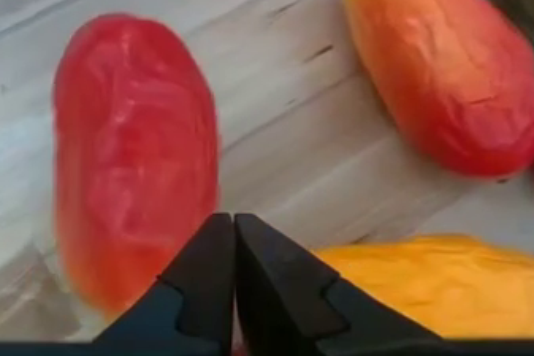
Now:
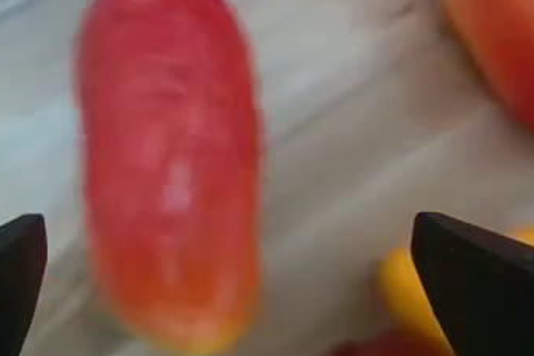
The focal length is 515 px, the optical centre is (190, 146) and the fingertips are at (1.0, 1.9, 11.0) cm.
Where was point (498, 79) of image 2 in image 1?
[396, 113]
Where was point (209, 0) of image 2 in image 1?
[173, 44]
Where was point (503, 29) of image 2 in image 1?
[396, 73]
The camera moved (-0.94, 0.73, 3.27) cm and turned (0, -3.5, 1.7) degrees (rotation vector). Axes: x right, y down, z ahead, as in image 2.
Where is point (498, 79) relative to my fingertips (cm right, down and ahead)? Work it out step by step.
In image 1: (396, 113)
Lens distortion: small
With the camera's turn undone = (396, 113) rotated by (0, 3.5, -1.7) degrees = (432, 105)
Shift in x = 432 - 498 = -66 px
Pixels from centre = 432 - 190 = 242 px
Depth = (focal length * move right - pixels from centre * move ahead) / shift = (515 * (-0.94) - 242 * 3.27) / (-66) = (-484.1 - 791.34) / (-66) = -1275.44 / (-66) = 19.3 cm
Right of the camera = (x - centre x) * depth / focal length = (498 - 190) * 19.3 / 515 = 11.5 cm
Down from the camera = (y - centre y) * depth / focal length = (79 - 146) * 19.3 / 515 = -2.5 cm
From the fingertips = (right, down, depth) - fingertips = (11.5, -2.5, 19.3) - (1.0, 1.9, 11.0) = (10.5, -4.4, 8.3) cm
Is that point where the fingertips would close? no
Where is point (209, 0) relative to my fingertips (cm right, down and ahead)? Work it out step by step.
In image 1: (173, 44)
Lens distortion: small
With the camera's turn undone = (173, 44) rotated by (0, 3.5, -1.7) degrees = (201, 44)
Shift in y = 44 - 0 = 44 px
Pixels from centre = 44 - 146 = -102 px
Depth = (focal length * move down - pixels from centre * move ahead) / shift = (515 * 0.73 - (-102) * 3.27) / 44 = (375.95 - (-333.54)) / 44 = 709.49 / 44 = 16.1 cm
Right of the camera = (x - centre x) * depth / focal length = (209 - 190) * 16.1 / 515 = 0.6 cm
Down from the camera = (y - centre y) * depth / focal length = (0 - 146) * 16.1 / 515 = -4.6 cm
From the fingertips = (right, down, depth) - fingertips = (0.6, -4.6, 16.1) - (1.0, 1.9, 11.0) = (-0.4, -6.5, 5.1) cm
Is that point where the fingertips would close? no
